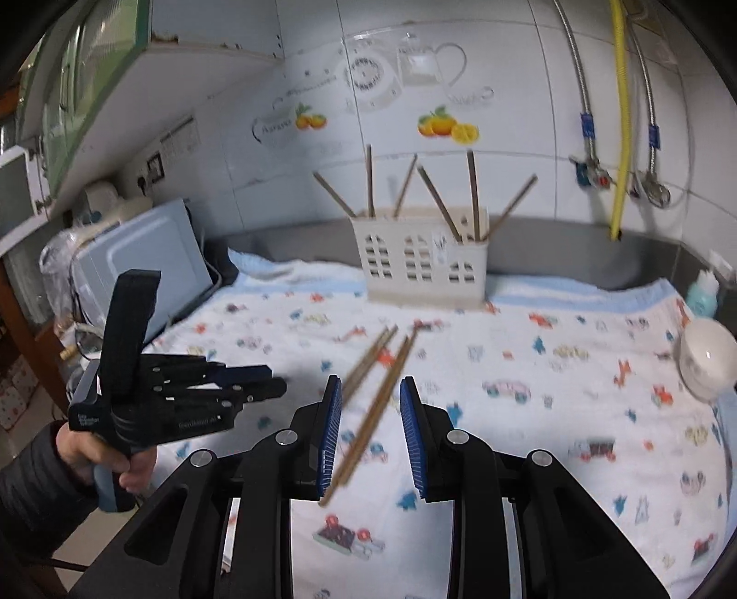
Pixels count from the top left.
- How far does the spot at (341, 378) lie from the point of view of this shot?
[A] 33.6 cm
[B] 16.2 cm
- [A]
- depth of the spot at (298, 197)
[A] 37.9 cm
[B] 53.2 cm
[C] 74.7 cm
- [B]
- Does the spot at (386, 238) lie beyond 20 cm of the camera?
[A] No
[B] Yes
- [B]
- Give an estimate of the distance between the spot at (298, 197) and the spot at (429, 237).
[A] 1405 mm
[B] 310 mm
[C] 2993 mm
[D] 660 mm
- [B]
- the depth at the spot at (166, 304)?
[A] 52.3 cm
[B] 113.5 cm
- [A]
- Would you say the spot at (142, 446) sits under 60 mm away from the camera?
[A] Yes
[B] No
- [B]
